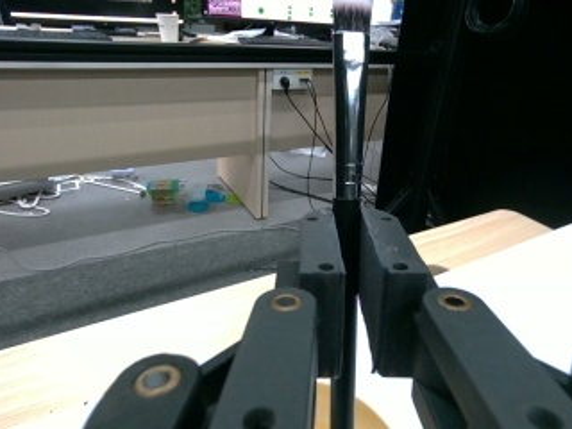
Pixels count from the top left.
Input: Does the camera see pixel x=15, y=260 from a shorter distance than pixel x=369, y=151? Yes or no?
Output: yes
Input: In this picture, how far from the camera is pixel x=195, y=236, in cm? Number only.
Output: 166
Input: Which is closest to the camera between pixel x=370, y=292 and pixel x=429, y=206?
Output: pixel x=370, y=292
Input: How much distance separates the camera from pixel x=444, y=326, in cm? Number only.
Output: 6
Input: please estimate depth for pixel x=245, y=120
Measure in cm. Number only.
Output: 152
